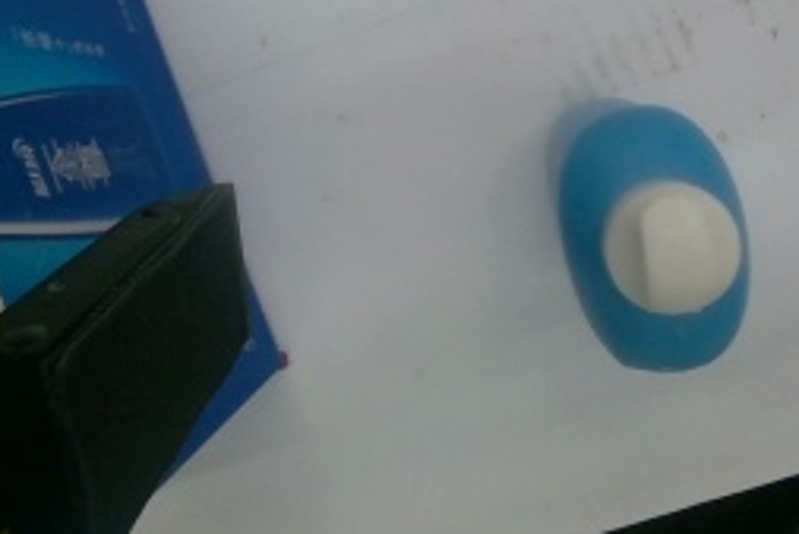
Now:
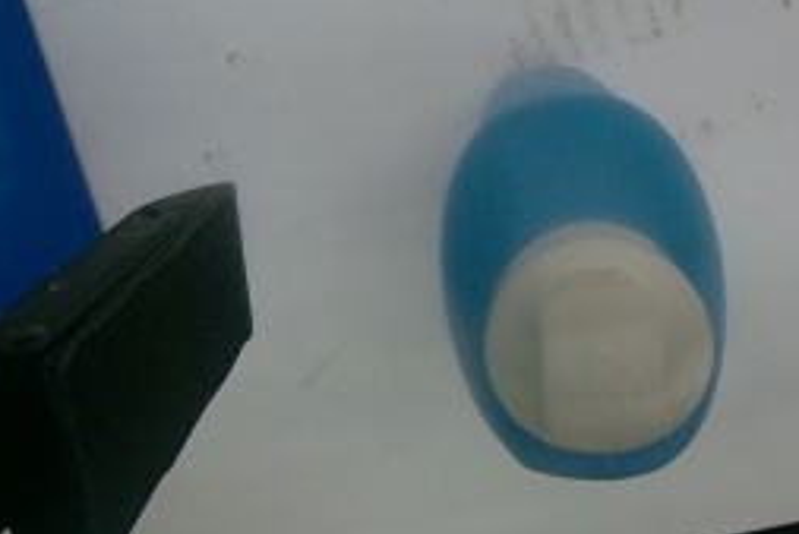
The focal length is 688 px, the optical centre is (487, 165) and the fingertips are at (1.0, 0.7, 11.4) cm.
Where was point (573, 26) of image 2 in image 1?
[608, 68]
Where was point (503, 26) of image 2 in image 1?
[554, 73]
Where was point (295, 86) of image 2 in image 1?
[396, 135]
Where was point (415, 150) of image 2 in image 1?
[495, 177]
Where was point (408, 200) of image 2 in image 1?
[495, 218]
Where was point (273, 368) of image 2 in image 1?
[390, 369]
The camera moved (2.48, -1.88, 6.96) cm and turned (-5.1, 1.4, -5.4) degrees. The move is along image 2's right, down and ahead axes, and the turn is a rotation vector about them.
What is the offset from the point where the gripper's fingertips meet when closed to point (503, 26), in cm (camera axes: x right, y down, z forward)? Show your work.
In image 1: (554, 73)
Lens distortion: small
Corrected for the turn = (554, 73) rotated by (5.1, -1.4, 5.4) degrees = (549, 16)
Disparity in x = 549 - 503 = 46 px
Pixels from centre = 549 - 487 = 62 px
Depth = (focal length * move right - pixels from centre * move ahead) / disparity = (688 * 2.48 - 62 * 6.96) / 46 = (1706.24 - 431.52) / 46 = 1274.72 / 46 = 27.7 cm
Right of the camera = (x - centre x) * depth / focal length = (503 - 487) * 27.7 / 688 = 0.6 cm
Down from the camera = (y - centre y) * depth / focal length = (26 - 165) * 27.7 / 688 = -5.6 cm
Offset = (right, down, depth) - fingertips = (0.6, -5.6, 27.7) - (1.0, 0.7, 11.4) = (-0.4, -6.3, 16.3) cm
Between the fingers? no
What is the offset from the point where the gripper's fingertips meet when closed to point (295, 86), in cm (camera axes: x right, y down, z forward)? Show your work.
In image 1: (396, 135)
Lens distortion: small
Corrected for the turn = (396, 135) rotated by (5.1, -1.4, 5.4) degrees = (384, 64)
Disparity in x = 384 - 295 = 89 px
Pixels from centre = 384 - 487 = -103 px
Depth = (focal length * move right - pixels from centre * move ahead) / disparity = (688 * 2.48 - (-103) * 6.96) / 89 = (1706.24 - (-716.88)) / 89 = 2423.12 / 89 = 27.2 cm
Right of the camera = (x - centre x) * depth / focal length = (295 - 487) * 27.2 / 688 = -7.6 cm
Down from the camera = (y - centre y) * depth / focal length = (86 - 165) * 27.2 / 688 = -3.1 cm
Offset = (right, down, depth) - fingertips = (-7.6, -3.1, 27.2) - (1.0, 0.7, 11.4) = (-8.6, -3.8, 15.8) cm
Between the fingers? no
